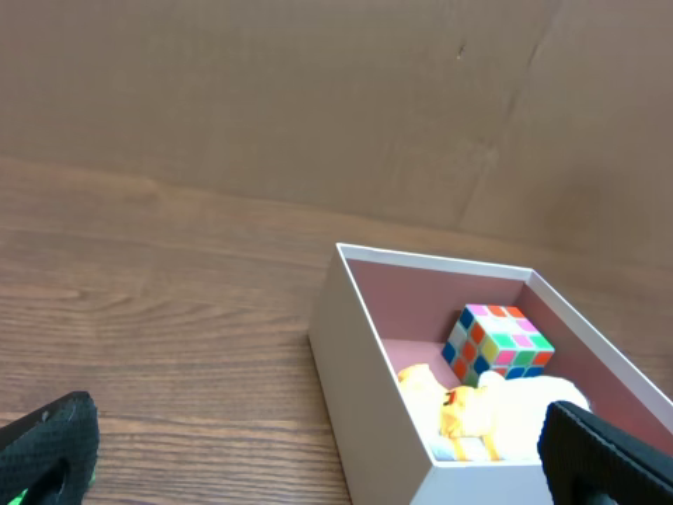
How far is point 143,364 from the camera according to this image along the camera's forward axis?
312mm

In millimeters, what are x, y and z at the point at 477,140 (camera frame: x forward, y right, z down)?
(628, 192, -152)

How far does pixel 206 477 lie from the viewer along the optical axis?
0.835 feet

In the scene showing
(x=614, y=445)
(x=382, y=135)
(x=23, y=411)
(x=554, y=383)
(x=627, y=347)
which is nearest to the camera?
(x=614, y=445)

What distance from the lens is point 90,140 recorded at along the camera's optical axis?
0.529 m

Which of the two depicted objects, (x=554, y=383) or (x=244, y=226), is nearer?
(x=554, y=383)

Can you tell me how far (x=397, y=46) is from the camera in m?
0.542

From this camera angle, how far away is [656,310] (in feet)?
2.041

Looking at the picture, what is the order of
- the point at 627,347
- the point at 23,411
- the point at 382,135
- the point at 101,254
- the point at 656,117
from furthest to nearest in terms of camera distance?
1. the point at 656,117
2. the point at 382,135
3. the point at 627,347
4. the point at 101,254
5. the point at 23,411

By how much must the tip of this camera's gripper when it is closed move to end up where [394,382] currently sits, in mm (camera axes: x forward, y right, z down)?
(135, 33, 32)

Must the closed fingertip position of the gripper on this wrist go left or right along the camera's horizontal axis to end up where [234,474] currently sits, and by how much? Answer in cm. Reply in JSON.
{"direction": "left", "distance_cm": 5.5}

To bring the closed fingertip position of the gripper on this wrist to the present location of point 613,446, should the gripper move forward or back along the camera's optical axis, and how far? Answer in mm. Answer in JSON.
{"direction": "back", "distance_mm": 21}

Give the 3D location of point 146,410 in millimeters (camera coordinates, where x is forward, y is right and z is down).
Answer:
(281, -120, 99)

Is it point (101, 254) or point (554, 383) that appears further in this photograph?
point (101, 254)

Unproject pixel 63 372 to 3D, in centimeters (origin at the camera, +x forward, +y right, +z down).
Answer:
(28.7, -17.7, 7.8)

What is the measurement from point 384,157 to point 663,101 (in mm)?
409

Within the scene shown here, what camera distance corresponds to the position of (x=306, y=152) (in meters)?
0.588

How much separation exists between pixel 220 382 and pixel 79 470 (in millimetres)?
238

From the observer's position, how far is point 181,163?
22.22 inches

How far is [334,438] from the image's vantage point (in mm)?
302

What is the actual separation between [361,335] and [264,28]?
0.387m

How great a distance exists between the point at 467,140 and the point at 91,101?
1.549ft

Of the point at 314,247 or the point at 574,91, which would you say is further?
the point at 574,91

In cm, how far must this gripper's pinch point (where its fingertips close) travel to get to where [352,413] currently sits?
19.4

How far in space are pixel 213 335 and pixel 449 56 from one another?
1.430 feet

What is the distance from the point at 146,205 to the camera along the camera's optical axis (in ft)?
1.657

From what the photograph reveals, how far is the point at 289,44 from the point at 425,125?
0.666 ft
